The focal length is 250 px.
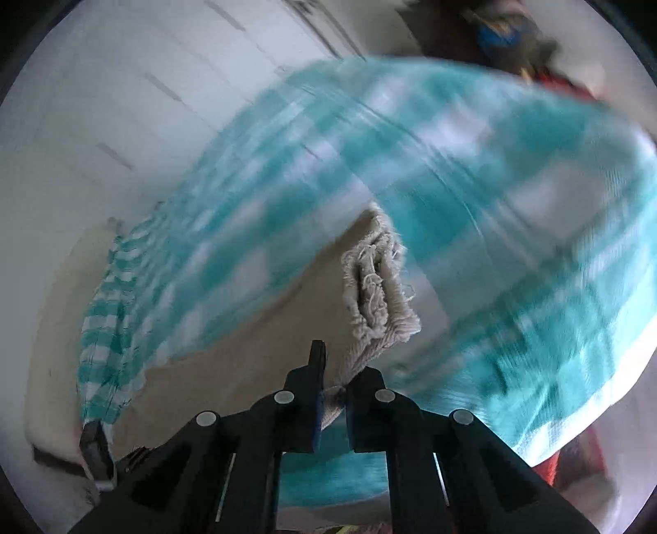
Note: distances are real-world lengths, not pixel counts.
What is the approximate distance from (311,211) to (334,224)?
0.058 m

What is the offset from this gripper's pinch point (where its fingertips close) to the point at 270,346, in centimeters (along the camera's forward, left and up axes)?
(10.3, 6.0, -2.4)

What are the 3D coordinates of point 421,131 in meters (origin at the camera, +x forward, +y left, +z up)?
(0.264, -0.113, 0.191)

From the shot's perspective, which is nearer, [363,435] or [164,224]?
[363,435]

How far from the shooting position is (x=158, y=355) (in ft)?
1.571

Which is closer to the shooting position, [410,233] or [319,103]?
[410,233]

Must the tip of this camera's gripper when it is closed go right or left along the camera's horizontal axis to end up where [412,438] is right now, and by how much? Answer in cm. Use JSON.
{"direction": "right", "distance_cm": 2.0}

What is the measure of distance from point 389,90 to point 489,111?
0.195 meters

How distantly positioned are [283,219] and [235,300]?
0.460 feet

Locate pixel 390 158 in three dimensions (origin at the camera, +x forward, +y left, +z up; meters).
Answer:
(0.281, -0.072, 0.153)

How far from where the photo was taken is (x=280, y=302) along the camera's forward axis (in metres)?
0.253

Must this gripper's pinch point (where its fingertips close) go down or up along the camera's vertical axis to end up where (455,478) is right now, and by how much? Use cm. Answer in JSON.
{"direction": "down", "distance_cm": 1.7}

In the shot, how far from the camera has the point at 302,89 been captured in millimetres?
693

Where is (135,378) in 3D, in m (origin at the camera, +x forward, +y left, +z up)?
(0.553, 0.599, -0.292)

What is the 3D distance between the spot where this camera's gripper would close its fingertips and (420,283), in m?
0.095

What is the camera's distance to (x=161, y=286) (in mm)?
636

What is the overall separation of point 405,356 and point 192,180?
1.289m

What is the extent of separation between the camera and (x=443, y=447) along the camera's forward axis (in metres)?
0.060

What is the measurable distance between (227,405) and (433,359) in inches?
8.42

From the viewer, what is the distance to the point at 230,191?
0.572 m

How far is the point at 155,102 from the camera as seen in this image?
129.5cm

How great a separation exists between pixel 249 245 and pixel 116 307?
0.999 m

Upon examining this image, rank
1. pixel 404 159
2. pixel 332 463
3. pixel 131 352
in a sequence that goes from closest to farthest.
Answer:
pixel 332 463
pixel 404 159
pixel 131 352

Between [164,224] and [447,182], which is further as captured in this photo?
[164,224]

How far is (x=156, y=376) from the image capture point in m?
0.415

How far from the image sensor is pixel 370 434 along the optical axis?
0.068 m

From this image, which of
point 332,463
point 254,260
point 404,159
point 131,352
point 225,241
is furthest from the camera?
point 131,352
